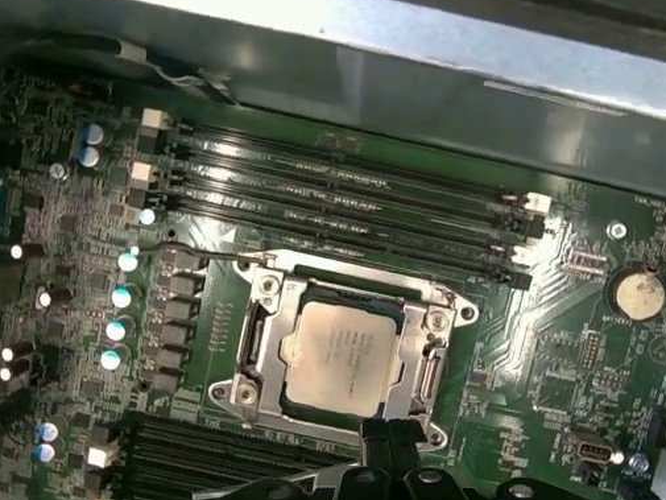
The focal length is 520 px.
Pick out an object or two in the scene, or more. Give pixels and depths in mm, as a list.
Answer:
- motherboard socket (263,344): 215 mm
- cpu (347,354): 213 mm
- coin battery (635,293): 207 mm

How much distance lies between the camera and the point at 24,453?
0.764 feet

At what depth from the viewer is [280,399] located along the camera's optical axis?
218 mm

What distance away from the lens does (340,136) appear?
0.211 meters

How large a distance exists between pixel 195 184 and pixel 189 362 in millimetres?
75

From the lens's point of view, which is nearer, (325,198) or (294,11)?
(294,11)

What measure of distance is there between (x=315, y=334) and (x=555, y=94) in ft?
0.531

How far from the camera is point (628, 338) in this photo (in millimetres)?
215

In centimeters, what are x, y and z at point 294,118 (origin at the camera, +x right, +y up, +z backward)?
(-1.5, 5.4, -21.2)

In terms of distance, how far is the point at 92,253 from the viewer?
22.2cm

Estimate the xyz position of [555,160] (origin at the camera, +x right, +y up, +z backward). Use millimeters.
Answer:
(78, 31, -178)

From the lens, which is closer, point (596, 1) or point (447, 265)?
point (596, 1)

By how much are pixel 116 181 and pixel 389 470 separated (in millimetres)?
162

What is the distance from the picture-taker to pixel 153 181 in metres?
0.202

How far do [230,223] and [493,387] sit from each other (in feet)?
0.429

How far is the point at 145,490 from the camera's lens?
228mm

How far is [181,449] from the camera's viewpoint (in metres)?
0.227
